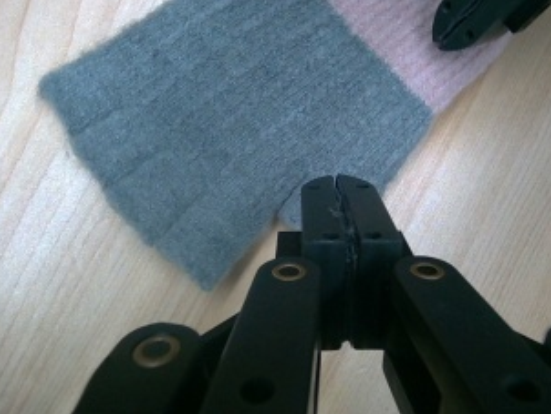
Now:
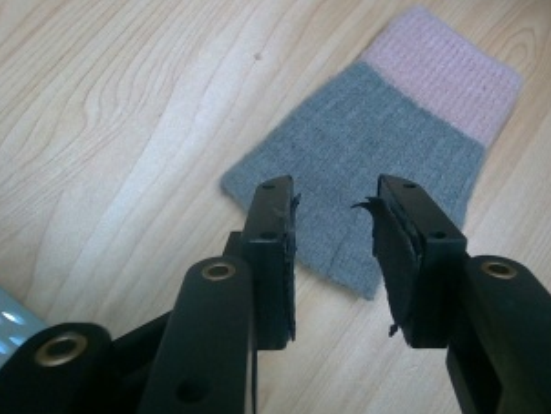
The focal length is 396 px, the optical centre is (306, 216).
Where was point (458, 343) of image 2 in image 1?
on the gripper
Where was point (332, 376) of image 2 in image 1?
hidden
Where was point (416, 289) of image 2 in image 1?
on the gripper
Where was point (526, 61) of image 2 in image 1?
out of view
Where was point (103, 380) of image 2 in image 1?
on the gripper
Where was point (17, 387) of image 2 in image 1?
on the gripper
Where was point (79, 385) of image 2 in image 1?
on the gripper
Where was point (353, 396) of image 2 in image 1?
out of view
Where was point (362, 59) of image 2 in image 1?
out of view
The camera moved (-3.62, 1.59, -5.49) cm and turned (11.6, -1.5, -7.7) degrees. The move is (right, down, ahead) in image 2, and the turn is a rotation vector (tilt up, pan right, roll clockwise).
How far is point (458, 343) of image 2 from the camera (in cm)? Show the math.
Match in image 1: it moves with the camera, so can't triangulate
Estimated depth ~ 7.9 cm
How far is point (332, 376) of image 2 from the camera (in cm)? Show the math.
Match in image 1: hidden, so can't triangulate
Estimated depth ~ 18.1 cm
